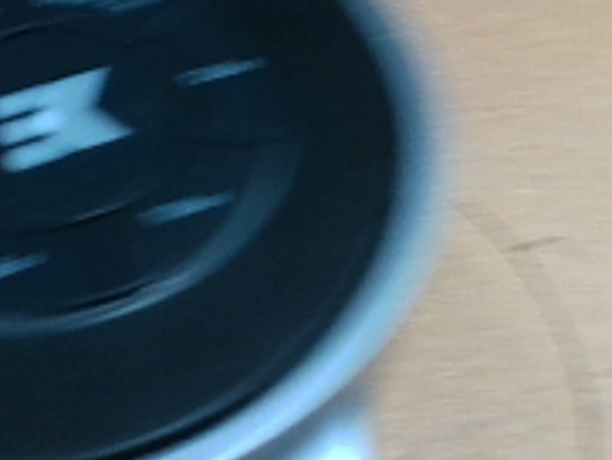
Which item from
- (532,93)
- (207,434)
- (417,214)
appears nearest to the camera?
(207,434)

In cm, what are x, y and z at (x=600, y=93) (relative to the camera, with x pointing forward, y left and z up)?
(58.0, -16.2, 7.6)

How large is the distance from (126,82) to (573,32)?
48.8 cm

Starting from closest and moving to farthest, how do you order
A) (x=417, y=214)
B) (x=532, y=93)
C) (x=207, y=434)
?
(x=207, y=434), (x=417, y=214), (x=532, y=93)

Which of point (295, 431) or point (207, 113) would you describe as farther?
point (207, 113)

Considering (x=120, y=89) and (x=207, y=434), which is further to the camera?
(x=120, y=89)

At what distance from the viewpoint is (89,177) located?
0.15 metres

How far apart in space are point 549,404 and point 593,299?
62 mm

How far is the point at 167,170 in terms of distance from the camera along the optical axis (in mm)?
153

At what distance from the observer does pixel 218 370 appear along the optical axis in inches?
5.39

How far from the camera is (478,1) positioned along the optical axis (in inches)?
24.14

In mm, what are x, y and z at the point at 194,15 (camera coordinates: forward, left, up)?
(171, 19, 36)

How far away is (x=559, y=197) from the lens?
1.768 feet

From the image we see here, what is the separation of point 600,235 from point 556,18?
15.1cm

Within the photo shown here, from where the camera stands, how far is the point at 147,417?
0.435 feet

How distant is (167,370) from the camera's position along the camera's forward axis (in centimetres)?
13.6

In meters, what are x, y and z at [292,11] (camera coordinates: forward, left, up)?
(0.173, 0.002, 0.037)

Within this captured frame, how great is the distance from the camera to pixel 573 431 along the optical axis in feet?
1.54

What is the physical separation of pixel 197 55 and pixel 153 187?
27 millimetres

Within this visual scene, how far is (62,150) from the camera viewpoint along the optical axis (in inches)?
6.05

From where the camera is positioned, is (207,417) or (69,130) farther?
(69,130)

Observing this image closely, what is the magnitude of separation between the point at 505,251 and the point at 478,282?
2.3 cm
